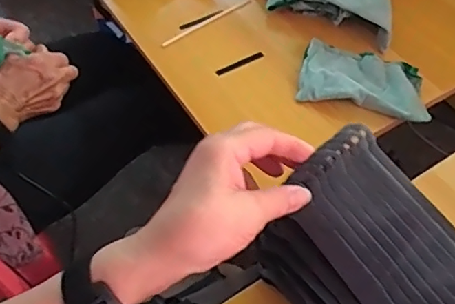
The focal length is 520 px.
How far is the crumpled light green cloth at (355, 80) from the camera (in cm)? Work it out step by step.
Endpoints: (296, 92), (431, 117)
True size ≈ 18.0 cm
Size in pixels = √((431 - 296)² + (117 - 92)²) = 137 px
Depth = focal length × true size / size in pixels = 520 × 18.0 / 137 = 68.3 cm
